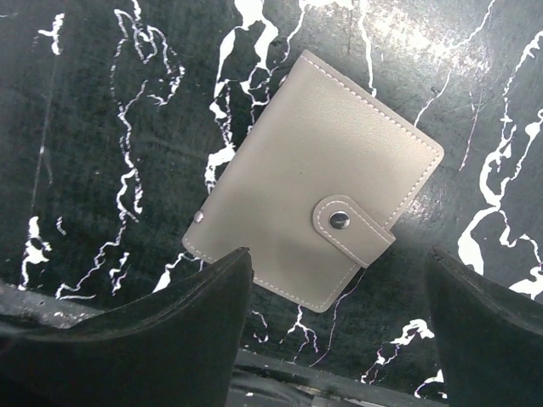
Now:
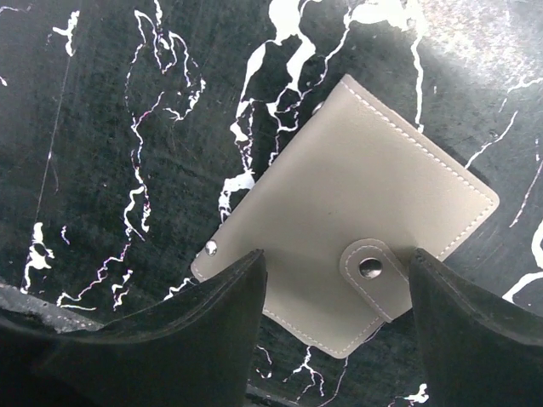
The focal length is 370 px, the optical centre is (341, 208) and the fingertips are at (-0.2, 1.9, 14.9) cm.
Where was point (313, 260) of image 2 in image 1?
[289, 219]
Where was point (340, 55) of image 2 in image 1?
[300, 35]
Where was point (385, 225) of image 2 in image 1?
[349, 180]
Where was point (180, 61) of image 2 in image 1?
[159, 51]
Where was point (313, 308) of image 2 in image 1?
[295, 266]
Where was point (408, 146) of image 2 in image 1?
[362, 107]
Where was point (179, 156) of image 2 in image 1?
[165, 138]
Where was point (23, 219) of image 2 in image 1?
[18, 215]
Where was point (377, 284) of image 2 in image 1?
[348, 234]
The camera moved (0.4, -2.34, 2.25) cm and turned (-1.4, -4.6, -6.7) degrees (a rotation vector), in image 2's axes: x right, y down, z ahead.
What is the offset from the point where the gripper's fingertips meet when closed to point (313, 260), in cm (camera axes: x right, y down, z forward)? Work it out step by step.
Same point in image 1: (289, 219)
Lens distortion: small
Without the rotation = (289, 219) rotated by (1.4, 4.6, 6.7) degrees = (319, 206)
Disparity in y = 206 - 260 = -54 px
Pixels from centre = 206 - 208 = -2 px
Depth = (focal length × move down - pixels from centre × move ahead) / disparity = (370 × (-2.34) - (-2) × 2.25) / (-54) = (-865.8 - (-4.5)) / (-54) = -861.3 / (-54) = 15.9 cm
Right of the camera = (x - centre x) × depth / focal length = (313 - 341) × 15.9 / 370 = -1.2 cm
Down from the camera = (y - centre y) × depth / focal length = (260 - 208) × 15.9 / 370 = 2.2 cm
From the fingertips = (right, down, depth) - fingertips = (-1.2, 2.2, 15.9) - (-0.2, 1.9, 14.9) = (-1.0, 0.3, 1.0) cm
Between the fingers? maybe
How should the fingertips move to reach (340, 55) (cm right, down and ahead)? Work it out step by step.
Same point in image 1: (300, 35)
Lens distortion: small
Without the rotation = (300, 35) rotated by (1.4, 4.6, 6.7) degrees = (351, 23)
Disparity in y = 23 - 55 = -32 px
Pixels from centre = 23 - 208 = -185 px
Depth = (focal length × move down - pixels from centre × move ahead) / disparity = (370 × (-2.34) - (-185) × 2.25) / (-32) = (-865.8 - (-416.25)) / (-32) = -449.55 / (-32) = 14.0 cm
Right of the camera = (x - centre x) × depth / focal length = (340 - 341) × 14.0 / 370 = 0.0 cm
Down from the camera = (y - centre y) × depth / focal length = (55 - 208) × 14.0 / 370 = -5.8 cm
From the fingertips = (right, down, depth) - fingertips = (0.0, -5.8, 14.0) - (-0.2, 1.9, 14.9) = (0.2, -7.7, -0.9) cm
Between the fingers? no
